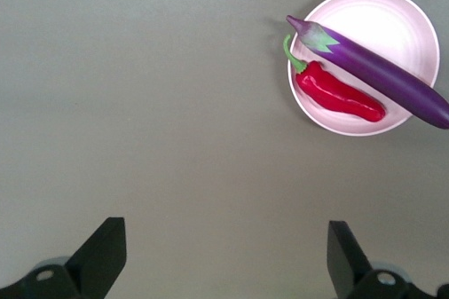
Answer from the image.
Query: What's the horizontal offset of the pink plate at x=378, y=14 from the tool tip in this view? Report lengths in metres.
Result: 0.182 metres right
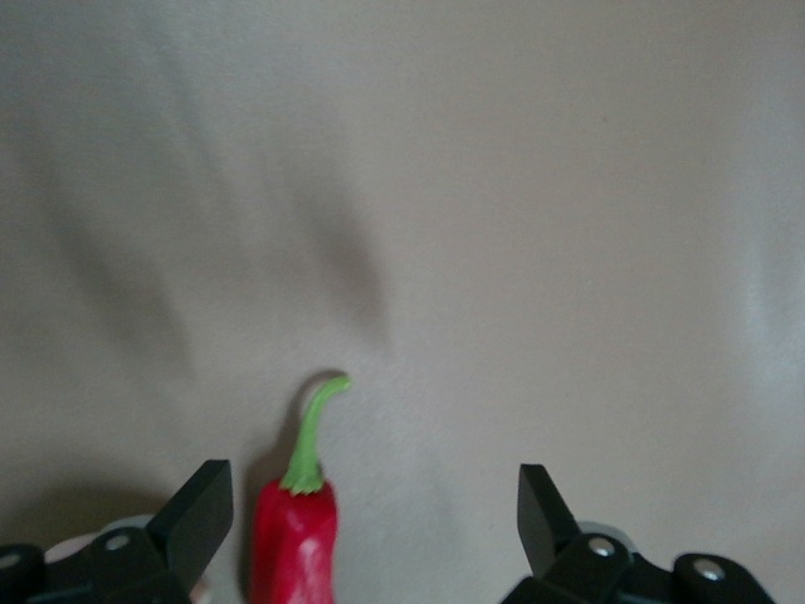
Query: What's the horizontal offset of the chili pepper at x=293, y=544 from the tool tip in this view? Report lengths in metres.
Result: 0.035 metres left
